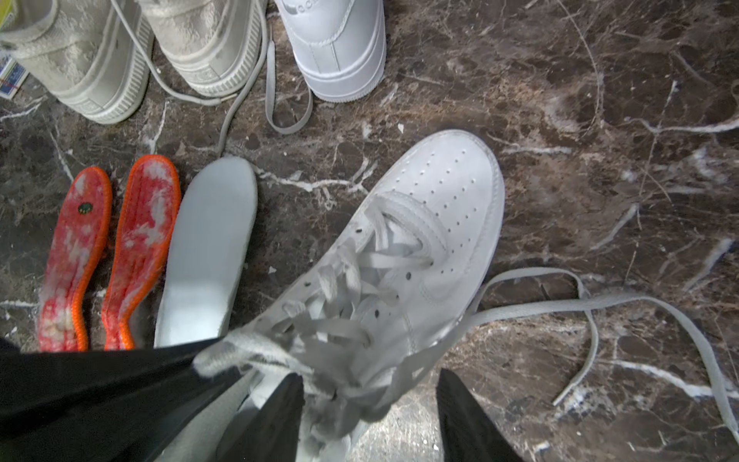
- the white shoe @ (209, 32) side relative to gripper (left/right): left
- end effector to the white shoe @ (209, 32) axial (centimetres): 20.5
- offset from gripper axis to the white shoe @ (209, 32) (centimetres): left: 13.5 / up: 13.5
